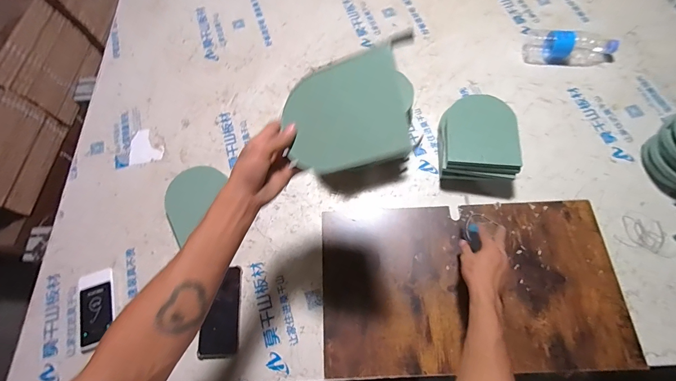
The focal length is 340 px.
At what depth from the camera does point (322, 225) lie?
2.405 feet

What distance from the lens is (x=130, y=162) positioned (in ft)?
2.68

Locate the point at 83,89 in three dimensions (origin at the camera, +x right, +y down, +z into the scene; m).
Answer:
(-0.719, -0.284, 0.949)

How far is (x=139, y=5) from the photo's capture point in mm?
994

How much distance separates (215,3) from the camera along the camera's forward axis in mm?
999

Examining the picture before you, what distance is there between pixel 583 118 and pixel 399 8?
1.830 feet

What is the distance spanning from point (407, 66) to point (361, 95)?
0.46 metres

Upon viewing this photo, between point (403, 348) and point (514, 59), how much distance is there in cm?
76.0

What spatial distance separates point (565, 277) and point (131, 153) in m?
1.00

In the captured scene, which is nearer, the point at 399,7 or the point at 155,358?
the point at 155,358

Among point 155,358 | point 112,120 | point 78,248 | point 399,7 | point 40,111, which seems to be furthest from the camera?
point 40,111

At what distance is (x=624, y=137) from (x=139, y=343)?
3.290ft

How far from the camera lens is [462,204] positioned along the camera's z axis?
72.5 cm

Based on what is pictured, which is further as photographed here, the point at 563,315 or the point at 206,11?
the point at 206,11

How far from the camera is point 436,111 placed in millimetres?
832

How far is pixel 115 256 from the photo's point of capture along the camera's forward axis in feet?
2.38

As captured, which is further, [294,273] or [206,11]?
[206,11]

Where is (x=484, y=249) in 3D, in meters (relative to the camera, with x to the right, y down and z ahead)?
(0.259, 0.104, 0.592)

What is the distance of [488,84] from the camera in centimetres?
85.9

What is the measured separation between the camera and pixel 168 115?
0.86 metres

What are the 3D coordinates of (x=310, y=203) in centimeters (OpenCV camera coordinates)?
(-6.3, 2.9, 75.6)

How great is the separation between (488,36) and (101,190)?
105.5 centimetres

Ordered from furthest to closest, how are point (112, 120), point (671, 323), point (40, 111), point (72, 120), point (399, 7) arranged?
point (72, 120)
point (40, 111)
point (399, 7)
point (112, 120)
point (671, 323)
